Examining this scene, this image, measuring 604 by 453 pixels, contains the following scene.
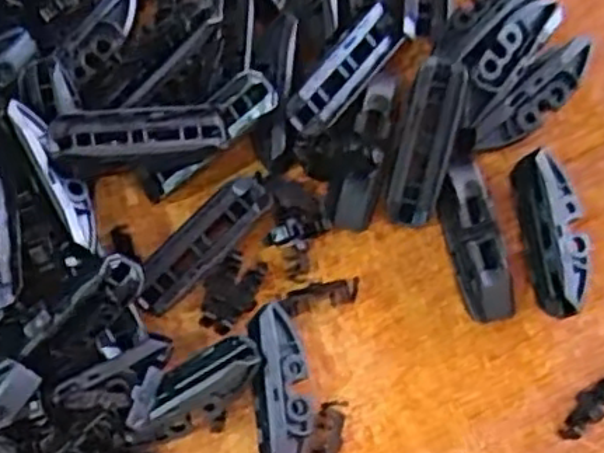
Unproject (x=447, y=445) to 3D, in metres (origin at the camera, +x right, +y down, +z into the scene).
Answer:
(0.062, 0.093, 0.355)

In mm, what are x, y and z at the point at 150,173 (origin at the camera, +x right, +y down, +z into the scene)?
(-68, -24, 368)

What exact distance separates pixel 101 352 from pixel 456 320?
15.4 centimetres

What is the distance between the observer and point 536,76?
0.373 m

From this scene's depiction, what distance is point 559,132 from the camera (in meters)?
0.389

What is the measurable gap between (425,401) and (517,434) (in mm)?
40

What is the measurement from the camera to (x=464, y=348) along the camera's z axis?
36.4 cm

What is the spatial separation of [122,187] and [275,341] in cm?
10.2

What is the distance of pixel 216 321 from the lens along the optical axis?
0.355 m

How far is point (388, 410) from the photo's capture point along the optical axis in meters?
0.357

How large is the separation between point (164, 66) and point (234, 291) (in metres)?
0.101

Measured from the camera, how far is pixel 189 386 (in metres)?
0.332

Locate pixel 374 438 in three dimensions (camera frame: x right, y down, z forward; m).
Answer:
(0.031, 0.091, 0.354)

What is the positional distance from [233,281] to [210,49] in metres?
0.104

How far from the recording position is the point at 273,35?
372 millimetres

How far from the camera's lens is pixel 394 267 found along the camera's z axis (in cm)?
37.2

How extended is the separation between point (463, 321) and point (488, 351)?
0.016m

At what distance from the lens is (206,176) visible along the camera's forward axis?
37.5 centimetres
